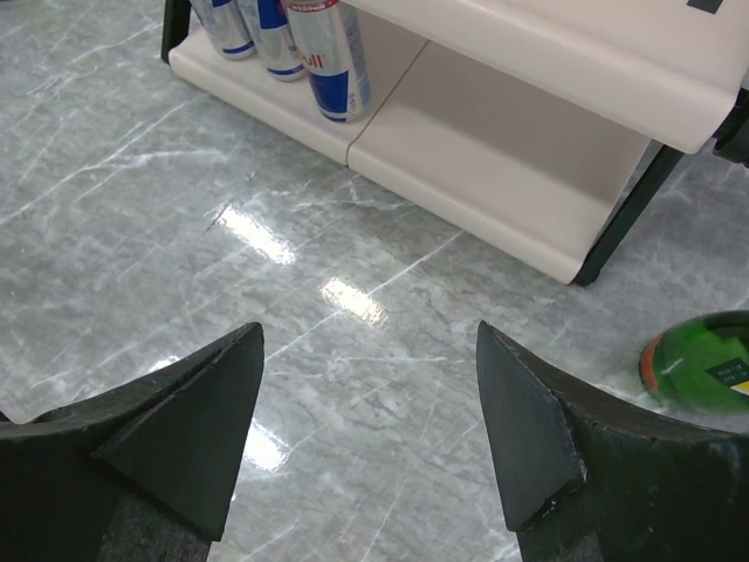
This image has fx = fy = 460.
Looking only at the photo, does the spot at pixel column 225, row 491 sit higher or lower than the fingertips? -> Lower
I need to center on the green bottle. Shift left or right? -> Right
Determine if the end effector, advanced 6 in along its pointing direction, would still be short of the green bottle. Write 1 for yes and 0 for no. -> 0
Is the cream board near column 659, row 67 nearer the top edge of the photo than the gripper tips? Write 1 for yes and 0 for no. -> 1
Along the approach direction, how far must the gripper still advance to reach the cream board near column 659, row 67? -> 4.3 in
